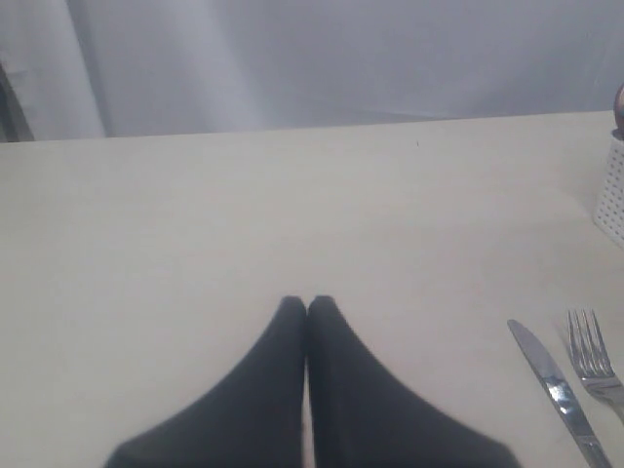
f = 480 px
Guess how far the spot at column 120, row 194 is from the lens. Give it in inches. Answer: I'd say 20.3 in.
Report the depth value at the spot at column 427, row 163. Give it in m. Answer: 0.576 m.
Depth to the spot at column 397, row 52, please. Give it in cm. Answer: About 77.9 cm from the camera.
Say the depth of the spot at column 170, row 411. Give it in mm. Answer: Approximately 304 mm.
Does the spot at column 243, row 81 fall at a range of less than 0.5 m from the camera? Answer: nope
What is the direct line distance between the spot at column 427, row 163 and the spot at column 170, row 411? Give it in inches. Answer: The distance is about 15.7 in.
